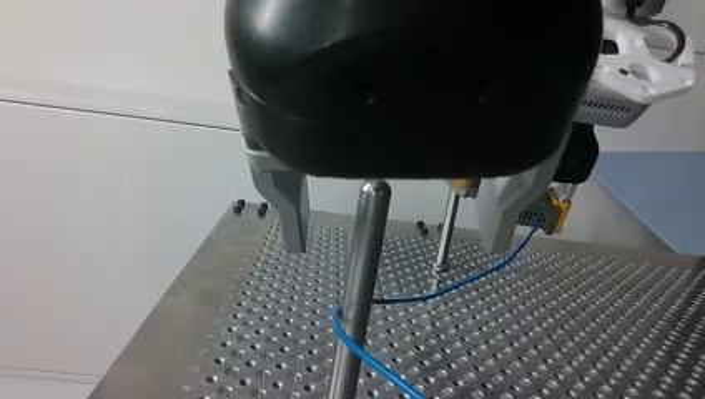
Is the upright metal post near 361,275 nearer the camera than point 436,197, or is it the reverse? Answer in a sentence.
For the upright metal post near 361,275 versus point 436,197, closer to the camera is the upright metal post near 361,275.
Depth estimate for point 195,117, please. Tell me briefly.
The depth of point 195,117 is 110.7 cm.
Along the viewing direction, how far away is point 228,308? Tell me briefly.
The range from the camera to point 228,308 is 40.0 cm.
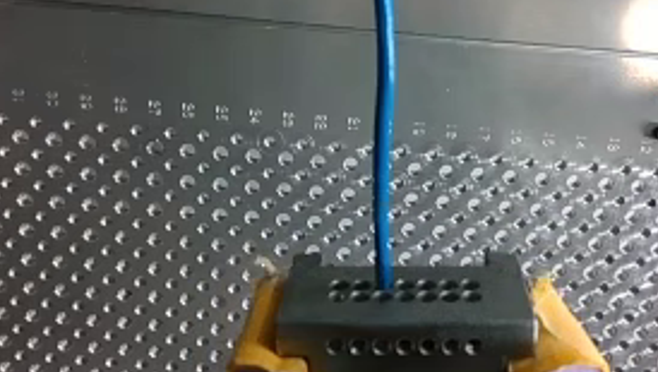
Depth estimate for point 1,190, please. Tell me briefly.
The depth of point 1,190 is 46.9 cm.
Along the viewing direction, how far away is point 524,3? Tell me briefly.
The range from the camera to point 524,3 is 41.2 cm.
